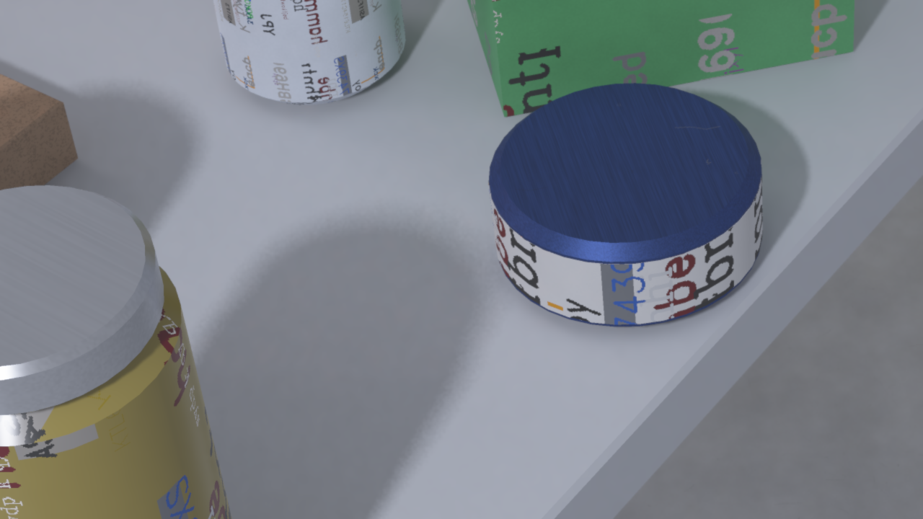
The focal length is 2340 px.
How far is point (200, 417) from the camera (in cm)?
56.6
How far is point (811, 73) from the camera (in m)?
0.806
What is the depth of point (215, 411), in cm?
71.2
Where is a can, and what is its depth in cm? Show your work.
Position in the image: (626, 205)
Edge pixels: (492, 210), (761, 199)
Apparent size = sqrt((761 - 492)^2 + (210 - 199)^2) = 269 px
Actual size: about 8.3 cm
Depth = focal length * actual size / apparent size = 2340 * 8.3 / 269 = 72.2 cm
